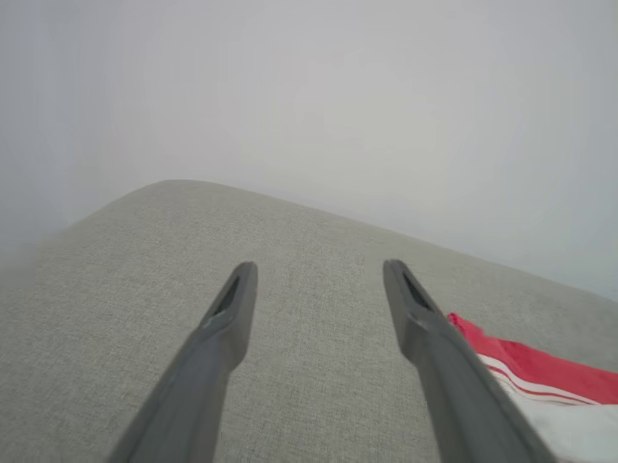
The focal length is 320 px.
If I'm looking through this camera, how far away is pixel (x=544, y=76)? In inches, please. 18.5in
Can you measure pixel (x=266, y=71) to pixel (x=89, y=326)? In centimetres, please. 45.9cm
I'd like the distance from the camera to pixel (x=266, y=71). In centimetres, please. 52.5cm
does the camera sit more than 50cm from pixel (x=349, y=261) No
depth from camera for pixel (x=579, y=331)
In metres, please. 0.289m
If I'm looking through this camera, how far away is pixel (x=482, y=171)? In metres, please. 0.567m
